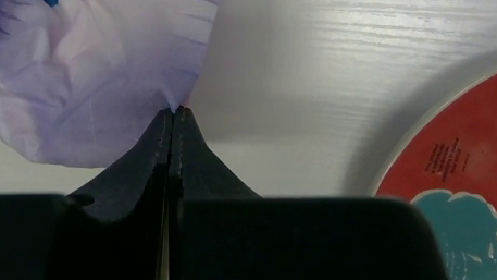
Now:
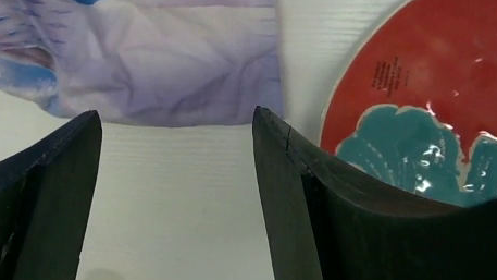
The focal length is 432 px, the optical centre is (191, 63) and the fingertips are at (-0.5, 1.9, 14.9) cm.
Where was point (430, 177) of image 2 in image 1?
[481, 271]
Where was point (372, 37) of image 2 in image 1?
[437, 115]
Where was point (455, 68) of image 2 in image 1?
out of view
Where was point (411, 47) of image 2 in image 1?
[475, 128]
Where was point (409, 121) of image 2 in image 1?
[463, 209]
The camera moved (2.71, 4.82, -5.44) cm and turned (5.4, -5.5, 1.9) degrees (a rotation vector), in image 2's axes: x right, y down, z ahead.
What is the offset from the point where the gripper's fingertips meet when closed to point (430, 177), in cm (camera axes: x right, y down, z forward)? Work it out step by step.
Match in image 1: (481, 271)
Lens distortion: small
Without the rotation = (481, 271) rotated by (-5.4, 5.5, -1.9) degrees = (573, 331)
Parallax in y = 331 - 177 = 154 px
Pixels from centre = 331 - 63 = 268 px
Depth = (focal length * move down - pixels from centre * move ahead) / parallax = (432 * 4.82 - 268 * (-5.44)) / 154 = (2082.24 - (-1457.92)) / 154 = 3540.16 / 154 = 23.0 cm
Right of the camera ~ 12.9 cm
Down from the camera ~ 6.1 cm
From the fingertips = (right, down, depth) - fingertips = (12.9, 6.1, 23.0) - (-0.5, 1.9, 14.9) = (13.4, 4.2, 8.1) cm
Between the fingers? no
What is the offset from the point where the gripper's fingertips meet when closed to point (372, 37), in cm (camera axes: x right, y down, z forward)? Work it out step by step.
Match in image 1: (437, 115)
Lens distortion: small
Without the rotation = (437, 115) rotated by (-5.4, 5.5, -1.9) degrees = (502, 152)
Parallax in x = 502 - 372 = 130 px
Pixels from centre = 502 - 191 = 311 px
Depth = (focal length * move right - pixels from centre * move ahead) / parallax = (432 * 2.71 - 311 * (-5.44)) / 130 = (1170.72 - (-1691.84)) / 130 = 2862.56 / 130 = 22.0 cm
Right of the camera = (x - centre x) * depth / focal length = (372 - 191) * 22.0 / 432 = 9.2 cm
Down from the camera = (y - centre y) * depth / focal length = (37 - 63) * 22.0 / 432 = -1.3 cm
From the fingertips = (right, down, depth) - fingertips = (9.2, -1.3, 22.0) - (-0.5, 1.9, 14.9) = (9.7, -3.2, 7.1) cm
Between the fingers? no
